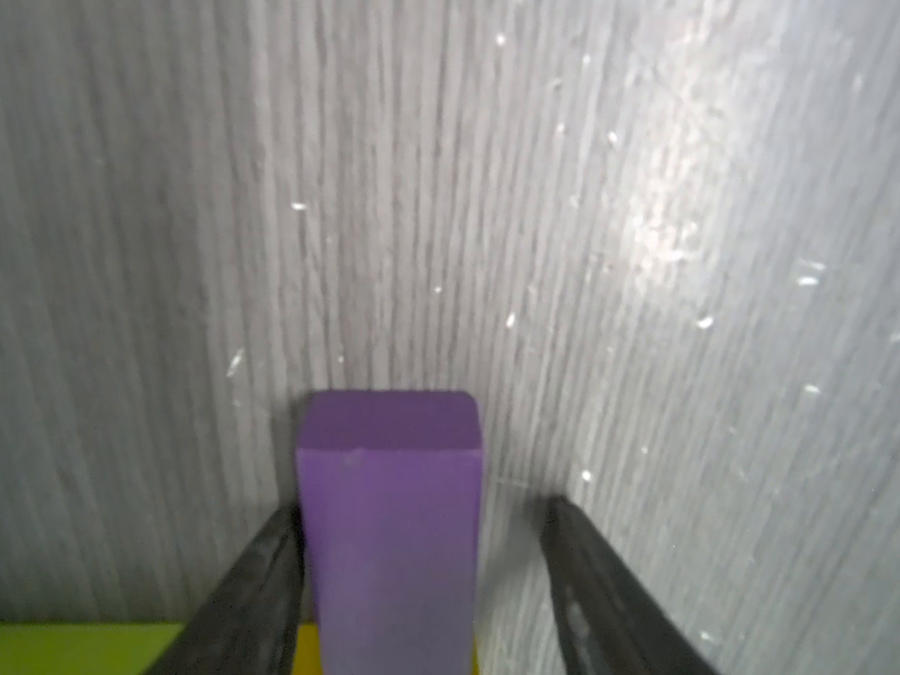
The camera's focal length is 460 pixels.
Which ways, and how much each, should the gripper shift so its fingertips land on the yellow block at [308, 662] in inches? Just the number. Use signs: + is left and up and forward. (0.9, -1.0, -0.4)
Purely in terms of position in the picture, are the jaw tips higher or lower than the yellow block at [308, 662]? higher
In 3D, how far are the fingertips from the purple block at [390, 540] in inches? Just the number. 0.8
